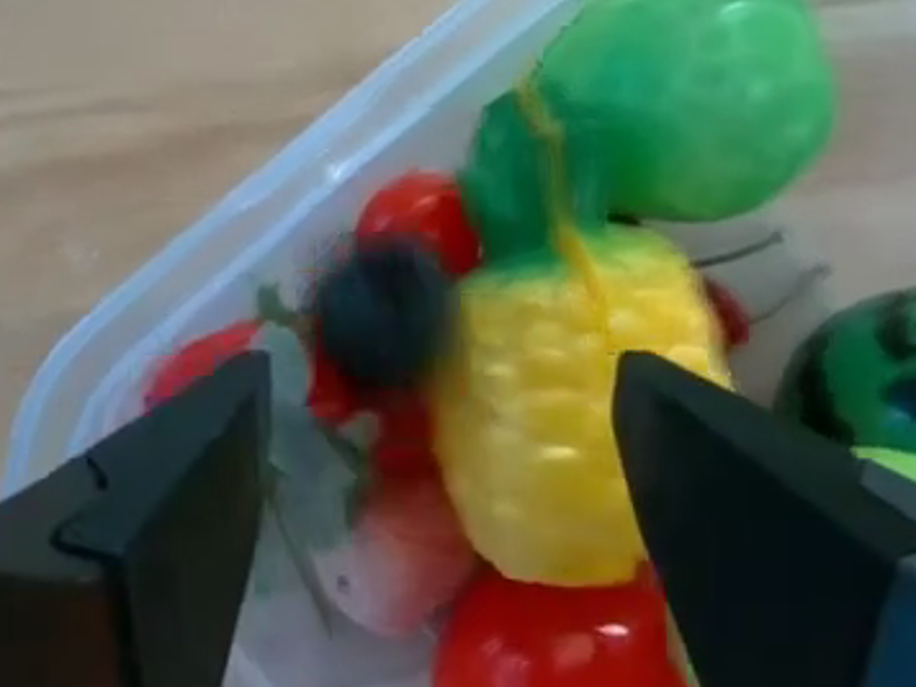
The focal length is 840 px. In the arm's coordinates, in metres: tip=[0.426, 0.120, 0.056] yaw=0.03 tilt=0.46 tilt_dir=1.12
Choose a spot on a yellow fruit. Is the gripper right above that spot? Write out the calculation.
Yellow fruit: pixel (567, 397)
Going straight down, the gripper lands at: (432, 382)
Gap right in the picture: about 0.018 m
Gap up in the picture: about -0.002 m
Picture right, in the arm's axes = (cos(yaw), sin(yaw)) = (cos(0.03), sin(0.03)) = (1.000, 0.030)
Picture up, in the arm's axes = (-sin(yaw), cos(yaw)) = (-0.030, 1.000)
Move = gap right * picture right + gap up * picture up = 0.018 * (1.000, 0.030) + (-0.002) * (-0.030, 1.000) = (0.018, -0.001) m
New position = tip + move = (0.426, 0.120) + (0.018, -0.001) = (0.444, 0.119) m
Length of the move = sqrt(0.018^2 + (-0.001)^2) = 0.018 m
Lined up (within 0.02 m)? 0.018 < 0.02, so yes
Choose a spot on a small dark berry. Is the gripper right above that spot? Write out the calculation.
Small dark berry: pixel (379, 304)
Going straight down, the gripper lands at: (432, 382)
Gap right in the picture: about -0.008 m
Gap up in the picture: about 0.012 m
Picture right, in the arm's axes = (cos(yaw), sin(yaw)) = (cos(0.03), sin(0.03)) = (1.000, 0.030)
Picture up, in the arm's axes = (-sin(yaw), cos(yaw)) = (-0.030, 1.000)
Move = gap right * picture right + gap up * picture up = -0.008 * (1.000, 0.030) + 0.012 * (-0.030, 1.000) = (-0.008, 0.012) m
New position = tip + move = (0.426, 0.120) + (-0.008, 0.012) = (0.418, 0.132) m
Length of the move = sqrt((-0.008)^2 + 0.012^2) = 0.014 m
Lined up (within 0.02 m)? 0.014 < 0.02, so yes
